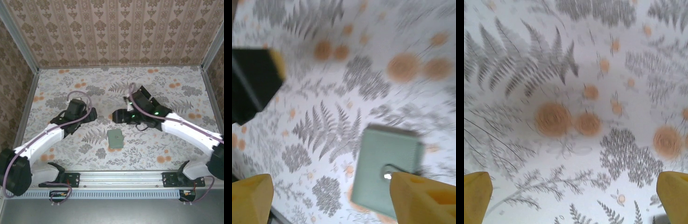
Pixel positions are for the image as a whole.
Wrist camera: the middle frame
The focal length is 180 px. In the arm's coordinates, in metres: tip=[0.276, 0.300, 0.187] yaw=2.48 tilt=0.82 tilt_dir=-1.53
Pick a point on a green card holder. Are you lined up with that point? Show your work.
Green card holder: at (388, 168)
Going straight down, the gripper lands at: (406, 154)
Offset right in the image ≈ -0.022 m
Offset up in the image ≈ -0.017 m
Image right, in the arm's axes = (cos(yaw), sin(yaw)) = (cos(2.48), sin(2.48)) = (-0.789, 0.614)
Image up, in the arm's axes = (-sin(yaw), cos(yaw)) = (-0.614, -0.789)
Move = offset right × image right + offset up × image up = -0.022 × (-0.789, 0.614) + (-0.017) × (-0.614, -0.789) = (0.028, 0.000) m
Target = tip + move = (0.276, 0.300) + (0.028, 0.000) = (0.304, 0.300) m
Distance to move = √(0.028² + 0.000²) = 0.028 m
Lined up (within 0.02 m)? 0.028 ≥ 0.02, so no
